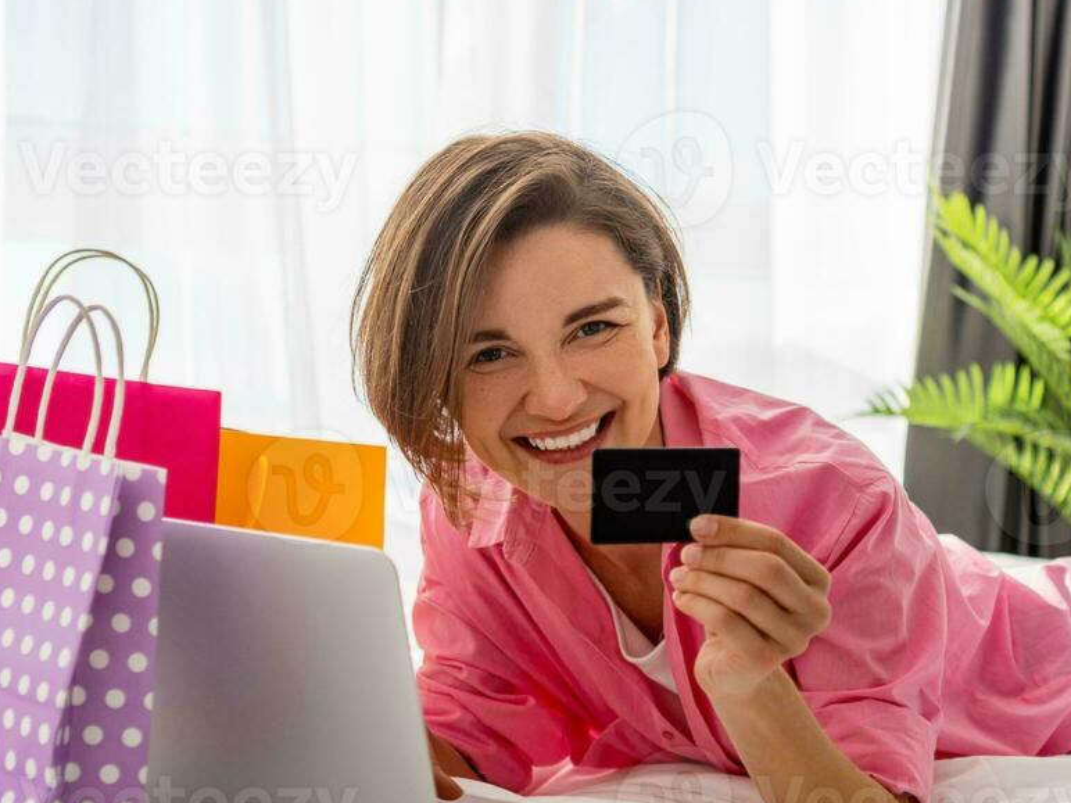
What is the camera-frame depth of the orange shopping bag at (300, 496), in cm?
147.9
